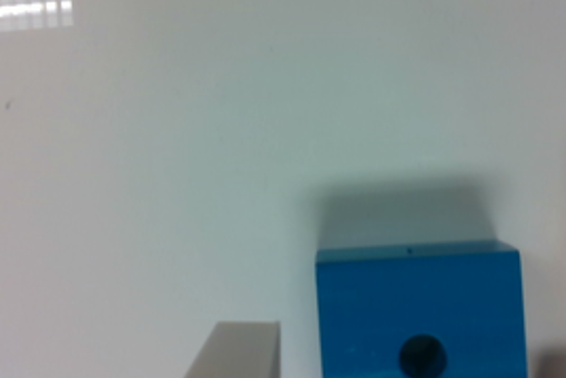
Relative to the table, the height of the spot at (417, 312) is 3 cm.
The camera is 25 cm above the table.
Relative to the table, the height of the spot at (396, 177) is 0 cm.
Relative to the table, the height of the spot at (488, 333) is 3 cm.
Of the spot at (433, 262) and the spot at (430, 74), the spot at (433, 262) is higher.
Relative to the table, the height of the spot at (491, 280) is 3 cm.
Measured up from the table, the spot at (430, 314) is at 3 cm.
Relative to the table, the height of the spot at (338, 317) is 3 cm.
